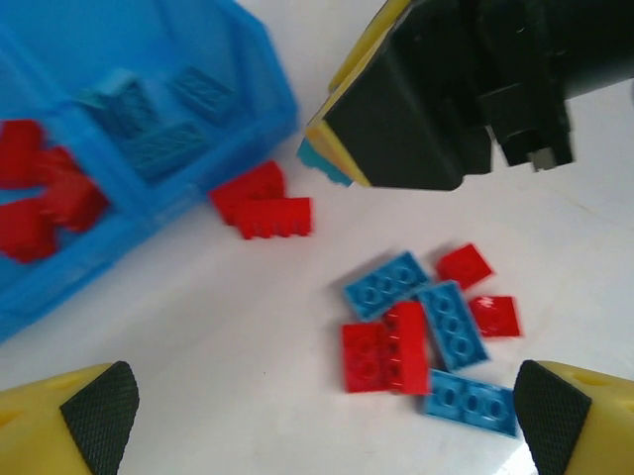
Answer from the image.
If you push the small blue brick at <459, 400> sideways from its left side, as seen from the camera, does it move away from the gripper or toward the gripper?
away from the gripper
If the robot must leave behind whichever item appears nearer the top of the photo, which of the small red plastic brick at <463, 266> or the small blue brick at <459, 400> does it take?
the small blue brick
